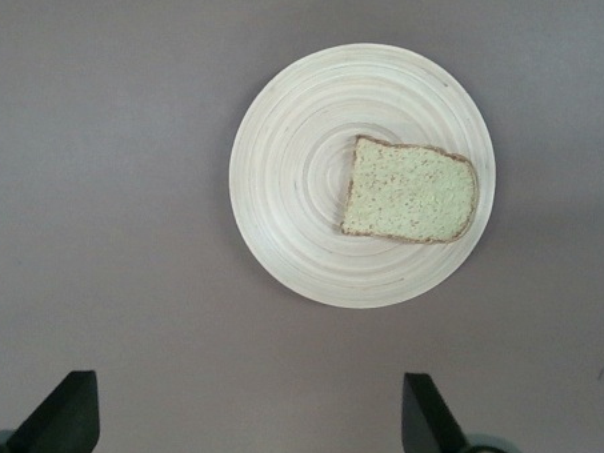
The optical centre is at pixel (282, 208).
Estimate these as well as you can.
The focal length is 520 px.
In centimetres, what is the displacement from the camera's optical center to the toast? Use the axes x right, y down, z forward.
(14.6, -1.8, 59.3)
